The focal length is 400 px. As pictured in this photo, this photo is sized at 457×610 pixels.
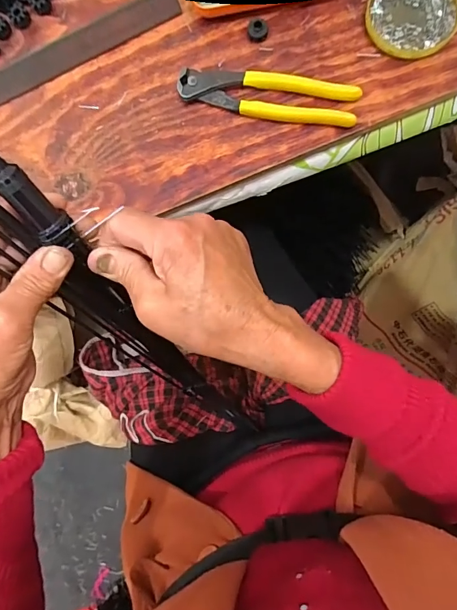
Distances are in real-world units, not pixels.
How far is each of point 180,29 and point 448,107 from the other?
0.28 m

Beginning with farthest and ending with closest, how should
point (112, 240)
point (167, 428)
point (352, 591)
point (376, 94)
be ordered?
point (167, 428), point (376, 94), point (112, 240), point (352, 591)

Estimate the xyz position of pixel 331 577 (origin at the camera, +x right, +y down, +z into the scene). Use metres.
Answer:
(0.058, 0.153, 0.226)

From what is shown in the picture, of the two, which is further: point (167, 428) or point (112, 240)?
point (167, 428)

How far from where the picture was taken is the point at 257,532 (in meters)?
0.33

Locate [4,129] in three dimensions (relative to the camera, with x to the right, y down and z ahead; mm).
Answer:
(-224, -175, 401)

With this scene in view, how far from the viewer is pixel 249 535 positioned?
33.1 cm

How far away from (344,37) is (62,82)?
0.913 ft

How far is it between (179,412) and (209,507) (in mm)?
139

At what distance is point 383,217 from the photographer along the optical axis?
939 millimetres

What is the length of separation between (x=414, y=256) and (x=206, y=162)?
673mm

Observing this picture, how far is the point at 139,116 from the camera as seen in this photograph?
0.39 metres

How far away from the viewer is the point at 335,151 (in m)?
0.40

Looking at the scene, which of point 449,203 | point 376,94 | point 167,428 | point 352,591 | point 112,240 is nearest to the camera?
point 352,591

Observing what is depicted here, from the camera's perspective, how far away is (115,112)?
15.37 inches

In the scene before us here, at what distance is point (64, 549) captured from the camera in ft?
3.57

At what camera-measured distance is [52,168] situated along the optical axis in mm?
392

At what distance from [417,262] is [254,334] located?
0.78 metres

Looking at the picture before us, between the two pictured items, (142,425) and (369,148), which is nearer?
(369,148)

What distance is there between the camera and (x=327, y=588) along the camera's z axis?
0.717ft

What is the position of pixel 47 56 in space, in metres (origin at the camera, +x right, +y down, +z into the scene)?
(-0.180, -0.247, 0.400)

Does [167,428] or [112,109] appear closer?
[112,109]

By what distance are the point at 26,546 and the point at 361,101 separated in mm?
460
